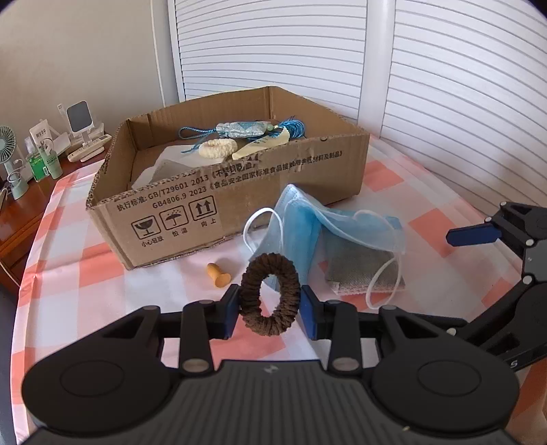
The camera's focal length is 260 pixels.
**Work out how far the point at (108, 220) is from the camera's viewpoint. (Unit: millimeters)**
163 mm

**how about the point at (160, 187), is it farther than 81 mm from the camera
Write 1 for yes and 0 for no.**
1

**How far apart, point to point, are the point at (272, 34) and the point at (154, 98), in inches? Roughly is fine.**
23 in

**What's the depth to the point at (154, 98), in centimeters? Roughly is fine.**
83 cm

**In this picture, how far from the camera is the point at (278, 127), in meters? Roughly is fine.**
0.34 m

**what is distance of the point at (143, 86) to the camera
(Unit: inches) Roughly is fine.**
30 in

